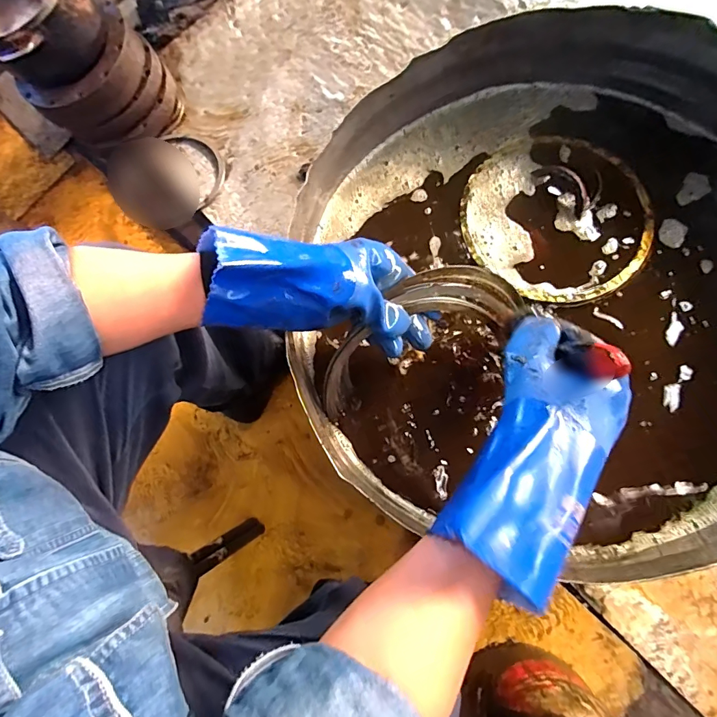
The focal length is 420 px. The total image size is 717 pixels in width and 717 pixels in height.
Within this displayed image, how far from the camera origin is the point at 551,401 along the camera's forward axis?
0.290m

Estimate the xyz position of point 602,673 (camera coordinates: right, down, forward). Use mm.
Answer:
(366, 473, 629)

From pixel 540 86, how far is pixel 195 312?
20.14 inches

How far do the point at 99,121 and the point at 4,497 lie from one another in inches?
32.04

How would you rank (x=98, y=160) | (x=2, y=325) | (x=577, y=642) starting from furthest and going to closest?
(x=98, y=160) → (x=577, y=642) → (x=2, y=325)

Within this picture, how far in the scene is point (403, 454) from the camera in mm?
450

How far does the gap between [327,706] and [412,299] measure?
31.4 cm

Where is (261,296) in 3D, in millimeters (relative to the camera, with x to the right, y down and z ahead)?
(-79, -50, 340)

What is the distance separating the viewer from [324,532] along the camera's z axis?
0.730m

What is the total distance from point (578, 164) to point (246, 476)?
2.294ft

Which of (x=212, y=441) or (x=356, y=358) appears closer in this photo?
(x=356, y=358)

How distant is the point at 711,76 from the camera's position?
0.456 metres

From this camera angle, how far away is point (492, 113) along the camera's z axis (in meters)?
0.531

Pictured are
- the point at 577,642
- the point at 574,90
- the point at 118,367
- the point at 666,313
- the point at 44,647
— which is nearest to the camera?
the point at 44,647

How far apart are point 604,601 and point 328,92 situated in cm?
107.6

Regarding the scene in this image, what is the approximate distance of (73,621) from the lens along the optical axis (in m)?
0.222

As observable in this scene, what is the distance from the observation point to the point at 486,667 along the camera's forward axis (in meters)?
0.615

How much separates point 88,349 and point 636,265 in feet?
1.816

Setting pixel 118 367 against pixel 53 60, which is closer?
pixel 118 367

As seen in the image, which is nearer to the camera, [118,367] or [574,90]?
[118,367]

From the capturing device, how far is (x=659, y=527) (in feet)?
1.355

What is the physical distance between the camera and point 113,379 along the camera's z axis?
38.1cm

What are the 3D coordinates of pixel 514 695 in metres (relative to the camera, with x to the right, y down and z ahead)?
(0.194, 0.419, 0.521)
